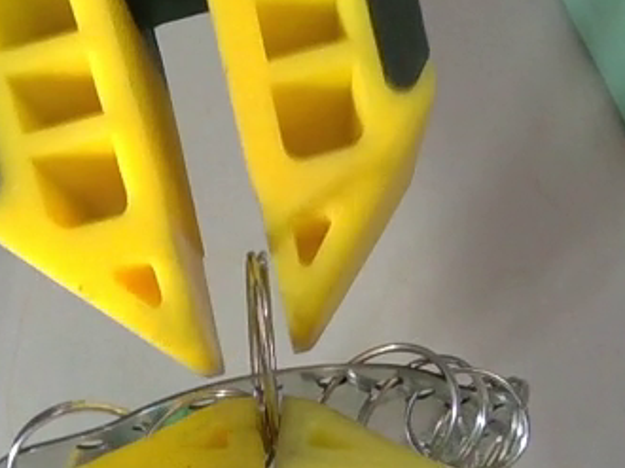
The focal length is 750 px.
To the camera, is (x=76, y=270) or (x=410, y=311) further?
(x=410, y=311)

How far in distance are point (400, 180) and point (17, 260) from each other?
0.27 metres

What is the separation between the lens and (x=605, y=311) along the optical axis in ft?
1.12

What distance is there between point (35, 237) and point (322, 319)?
0.126ft

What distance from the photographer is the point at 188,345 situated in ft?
0.32

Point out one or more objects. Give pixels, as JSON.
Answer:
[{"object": "keyring", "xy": [463, 410]}]

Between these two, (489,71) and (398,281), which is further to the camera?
(489,71)

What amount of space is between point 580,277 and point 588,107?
108 millimetres

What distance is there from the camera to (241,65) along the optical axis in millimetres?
92

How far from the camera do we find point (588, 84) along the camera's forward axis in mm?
417

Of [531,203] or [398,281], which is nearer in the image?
[398,281]

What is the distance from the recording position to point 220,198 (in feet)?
1.18

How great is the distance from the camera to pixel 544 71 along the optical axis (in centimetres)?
42.0

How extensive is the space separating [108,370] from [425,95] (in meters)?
0.25

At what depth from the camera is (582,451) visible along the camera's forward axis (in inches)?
12.10

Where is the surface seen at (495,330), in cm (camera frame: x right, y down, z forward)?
(7.8, 4.1, 33.3)

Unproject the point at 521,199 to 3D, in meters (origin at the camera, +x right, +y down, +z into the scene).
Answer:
(0.102, -0.017, 0.371)

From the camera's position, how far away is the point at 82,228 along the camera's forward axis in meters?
0.09
